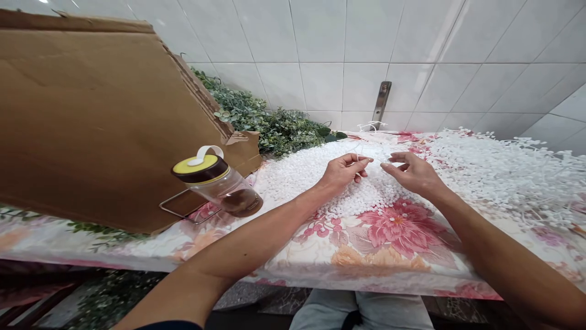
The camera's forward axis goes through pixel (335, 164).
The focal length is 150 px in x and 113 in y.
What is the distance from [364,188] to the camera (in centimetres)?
36.5

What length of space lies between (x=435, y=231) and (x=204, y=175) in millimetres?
439

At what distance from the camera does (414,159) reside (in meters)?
0.306

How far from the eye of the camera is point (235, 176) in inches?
10.37

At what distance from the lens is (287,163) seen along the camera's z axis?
0.446 m

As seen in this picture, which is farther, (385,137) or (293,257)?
(385,137)

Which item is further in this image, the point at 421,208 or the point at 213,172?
the point at 421,208

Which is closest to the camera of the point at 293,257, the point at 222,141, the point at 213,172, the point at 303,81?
the point at 213,172

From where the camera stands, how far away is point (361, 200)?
0.345 meters

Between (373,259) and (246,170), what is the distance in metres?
0.419

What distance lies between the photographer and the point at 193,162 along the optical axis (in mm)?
224

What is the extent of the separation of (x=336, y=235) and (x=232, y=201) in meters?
0.243

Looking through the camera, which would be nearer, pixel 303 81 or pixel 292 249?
pixel 292 249

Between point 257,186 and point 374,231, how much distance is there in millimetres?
328

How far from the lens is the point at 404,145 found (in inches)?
22.77

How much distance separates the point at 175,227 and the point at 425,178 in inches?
20.77

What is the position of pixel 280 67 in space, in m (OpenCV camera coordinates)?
(-0.184, -0.428, 0.493)

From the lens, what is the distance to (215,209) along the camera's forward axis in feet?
1.145

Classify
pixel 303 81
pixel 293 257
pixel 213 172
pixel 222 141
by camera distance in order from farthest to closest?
pixel 303 81 > pixel 222 141 > pixel 293 257 > pixel 213 172

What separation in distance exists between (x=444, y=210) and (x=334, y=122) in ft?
1.839

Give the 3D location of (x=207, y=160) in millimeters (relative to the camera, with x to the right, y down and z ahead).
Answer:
(-200, -9, 232)

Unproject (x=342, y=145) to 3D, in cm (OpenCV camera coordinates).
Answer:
(2.4, -8.9, 50.1)

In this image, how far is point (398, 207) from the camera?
34.6 centimetres
